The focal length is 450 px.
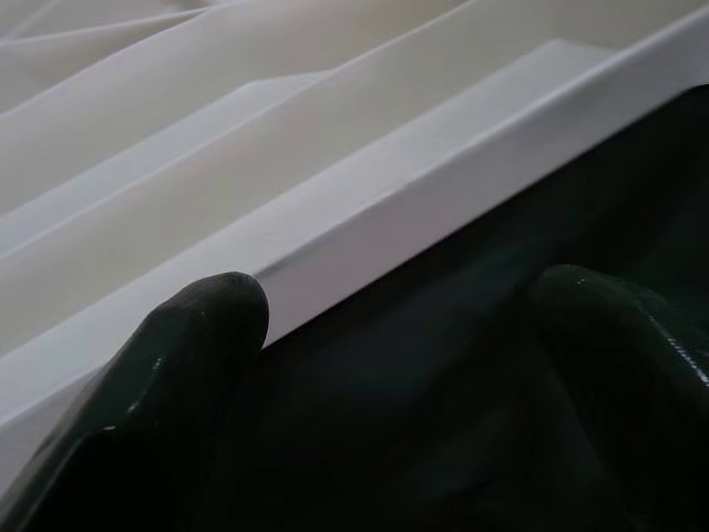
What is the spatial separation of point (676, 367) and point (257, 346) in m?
0.073

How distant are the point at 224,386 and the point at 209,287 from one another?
19 millimetres

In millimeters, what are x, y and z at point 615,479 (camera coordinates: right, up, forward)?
(39, -33, 69)

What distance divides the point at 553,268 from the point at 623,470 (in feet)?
0.134

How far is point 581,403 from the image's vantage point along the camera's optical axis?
0.080 m

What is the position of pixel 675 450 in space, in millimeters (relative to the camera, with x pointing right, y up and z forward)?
(43, -25, 62)

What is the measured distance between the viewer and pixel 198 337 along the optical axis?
6.8 cm

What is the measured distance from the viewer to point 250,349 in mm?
90

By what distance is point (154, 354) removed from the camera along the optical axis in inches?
2.51

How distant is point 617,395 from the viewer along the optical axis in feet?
0.238

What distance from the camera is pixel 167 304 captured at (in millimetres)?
79

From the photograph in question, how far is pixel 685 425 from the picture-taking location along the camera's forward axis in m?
0.060

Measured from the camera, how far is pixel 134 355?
2.51 inches

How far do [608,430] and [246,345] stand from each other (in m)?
0.064

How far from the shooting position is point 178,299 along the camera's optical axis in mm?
79

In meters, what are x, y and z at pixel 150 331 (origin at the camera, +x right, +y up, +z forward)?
(-0.032, -0.010, 0.069)

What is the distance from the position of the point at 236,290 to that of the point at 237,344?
10mm
